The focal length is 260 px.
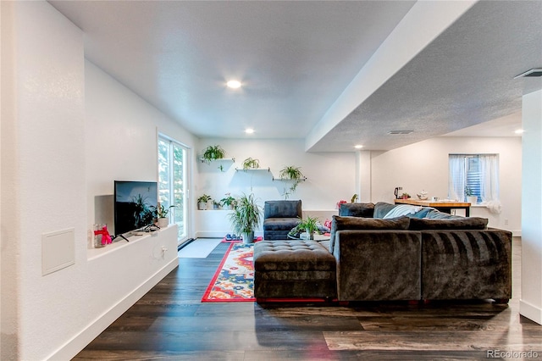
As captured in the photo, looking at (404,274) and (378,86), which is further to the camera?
(404,274)

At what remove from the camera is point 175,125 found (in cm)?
467

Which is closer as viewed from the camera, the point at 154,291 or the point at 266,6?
the point at 266,6

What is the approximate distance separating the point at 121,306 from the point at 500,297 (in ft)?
12.3

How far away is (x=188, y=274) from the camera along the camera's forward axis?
3551mm

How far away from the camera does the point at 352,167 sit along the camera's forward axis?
645 centimetres

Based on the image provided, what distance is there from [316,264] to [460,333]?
129 cm

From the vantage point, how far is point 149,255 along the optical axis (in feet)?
9.94

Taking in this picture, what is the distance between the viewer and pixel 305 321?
2.32m

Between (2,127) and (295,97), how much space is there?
2664mm

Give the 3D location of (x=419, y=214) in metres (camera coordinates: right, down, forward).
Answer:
(2.10, 0.48, 3.66)

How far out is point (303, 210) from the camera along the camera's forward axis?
630 centimetres

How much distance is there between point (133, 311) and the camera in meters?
2.50

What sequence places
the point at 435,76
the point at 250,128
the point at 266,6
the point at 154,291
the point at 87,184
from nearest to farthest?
the point at 266,6, the point at 435,76, the point at 87,184, the point at 154,291, the point at 250,128

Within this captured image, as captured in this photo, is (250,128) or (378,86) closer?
(378,86)

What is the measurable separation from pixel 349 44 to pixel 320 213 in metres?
4.54

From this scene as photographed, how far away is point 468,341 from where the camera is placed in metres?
2.04

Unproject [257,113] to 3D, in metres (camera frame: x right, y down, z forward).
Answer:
(-0.21, -1.05, 4.07)

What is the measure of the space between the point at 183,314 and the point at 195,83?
92.8 inches

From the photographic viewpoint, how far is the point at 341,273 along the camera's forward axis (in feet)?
8.59

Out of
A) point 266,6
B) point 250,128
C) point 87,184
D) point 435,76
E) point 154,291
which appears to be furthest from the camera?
point 250,128

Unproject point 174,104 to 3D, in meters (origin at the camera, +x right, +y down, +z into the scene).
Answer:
(-1.36, -1.06, 3.62)

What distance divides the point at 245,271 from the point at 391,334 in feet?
6.68
